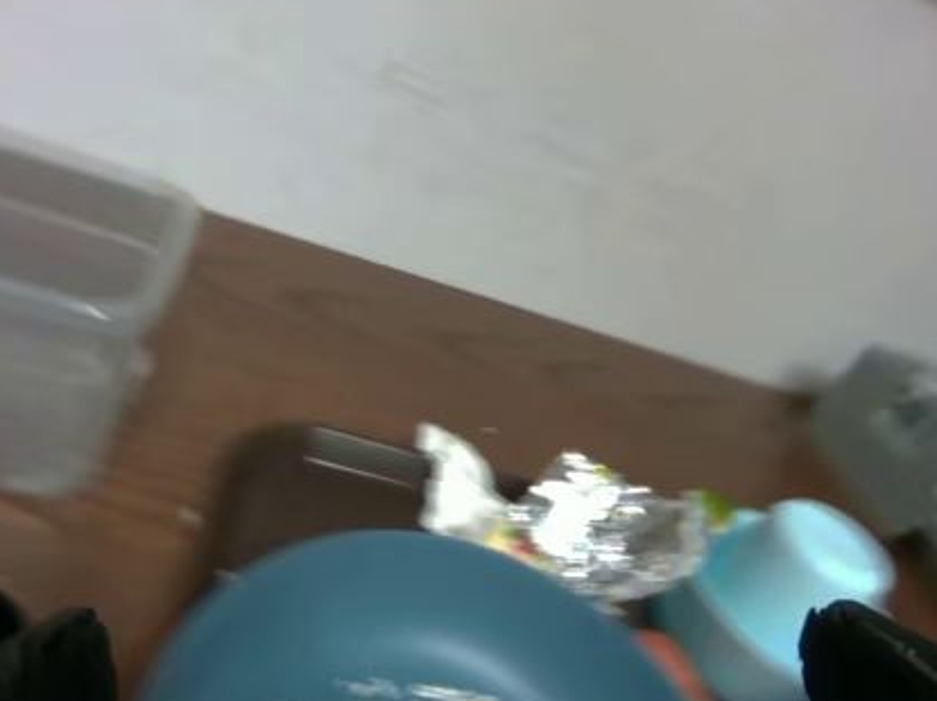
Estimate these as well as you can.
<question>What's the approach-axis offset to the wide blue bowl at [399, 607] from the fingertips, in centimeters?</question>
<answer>15.6 cm.</answer>
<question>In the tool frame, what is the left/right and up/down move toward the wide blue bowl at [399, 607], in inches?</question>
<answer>It's 0.9 in to the left and 5.5 in down.</answer>
